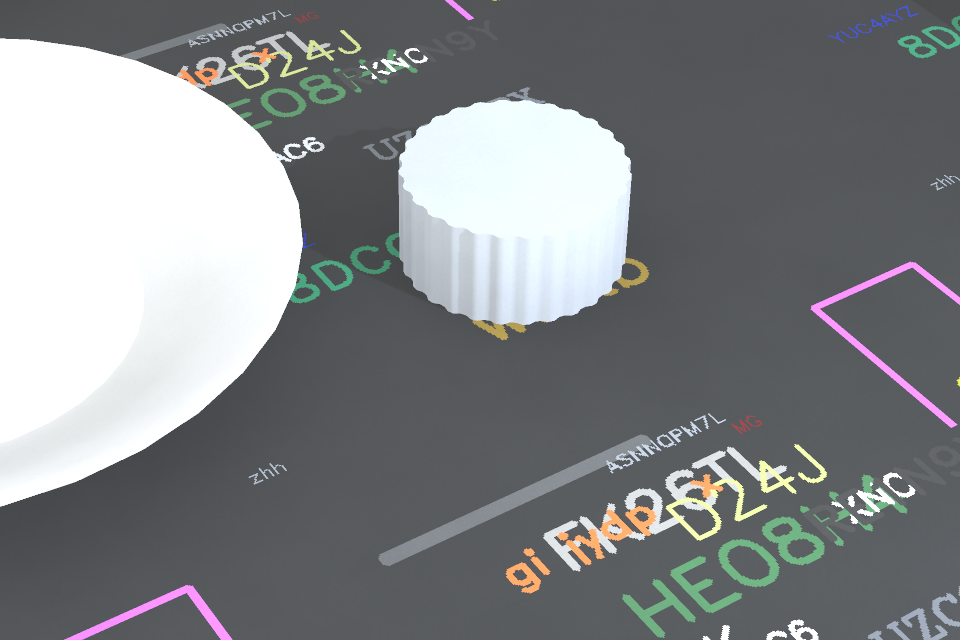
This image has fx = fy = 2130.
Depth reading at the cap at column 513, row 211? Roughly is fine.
~52 cm
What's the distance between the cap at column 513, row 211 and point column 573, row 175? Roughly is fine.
~2 cm
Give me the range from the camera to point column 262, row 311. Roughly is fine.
~50 cm
